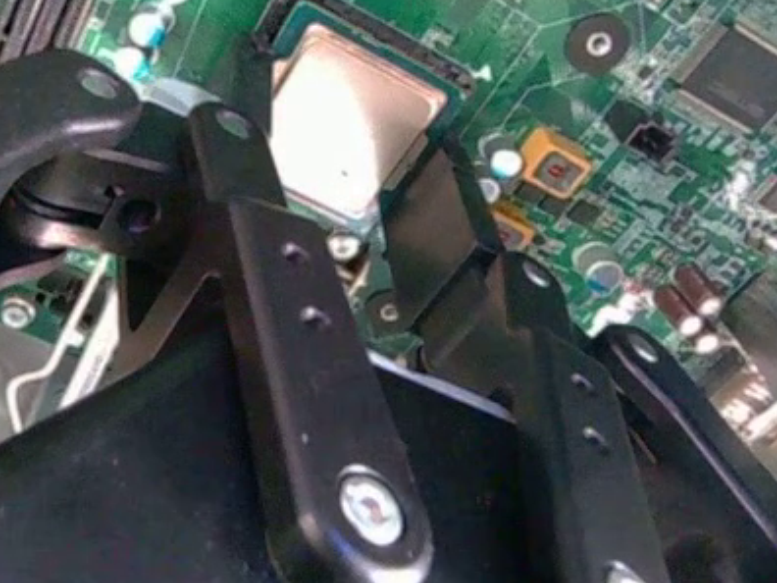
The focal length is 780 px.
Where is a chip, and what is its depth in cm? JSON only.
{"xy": [742, 79], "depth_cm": 15.1}
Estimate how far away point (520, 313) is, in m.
0.110
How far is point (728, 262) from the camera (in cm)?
17.3
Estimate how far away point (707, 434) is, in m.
0.106
